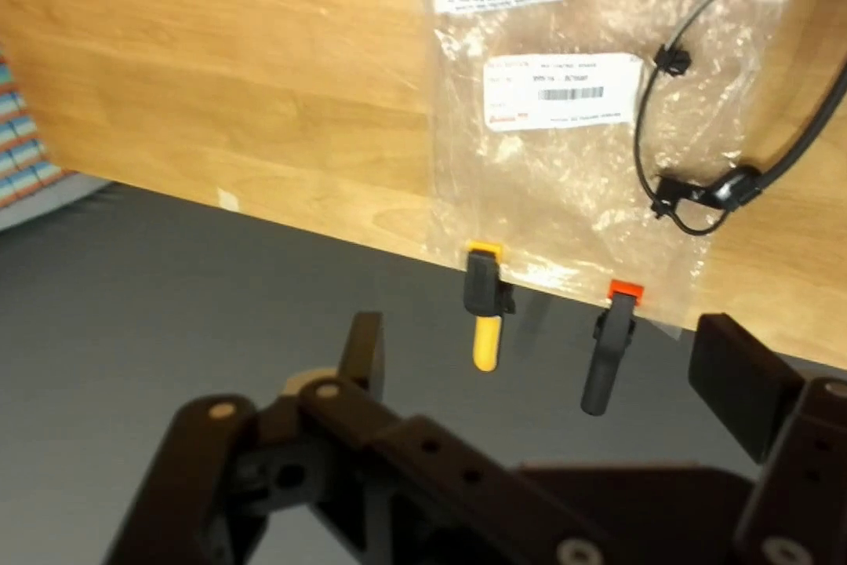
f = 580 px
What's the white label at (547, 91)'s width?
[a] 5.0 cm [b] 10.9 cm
a
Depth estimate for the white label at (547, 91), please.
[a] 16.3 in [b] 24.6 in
a
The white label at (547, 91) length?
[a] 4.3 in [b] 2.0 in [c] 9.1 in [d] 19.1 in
a
